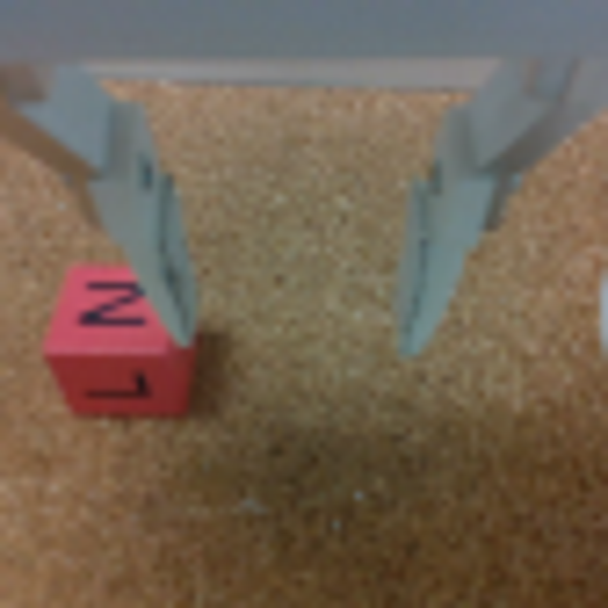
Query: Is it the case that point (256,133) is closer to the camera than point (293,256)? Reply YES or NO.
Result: NO
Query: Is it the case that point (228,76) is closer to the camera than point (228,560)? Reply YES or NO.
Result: NO
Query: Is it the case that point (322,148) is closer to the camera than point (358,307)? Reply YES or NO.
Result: NO
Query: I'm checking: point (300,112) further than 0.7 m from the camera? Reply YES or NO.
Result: NO
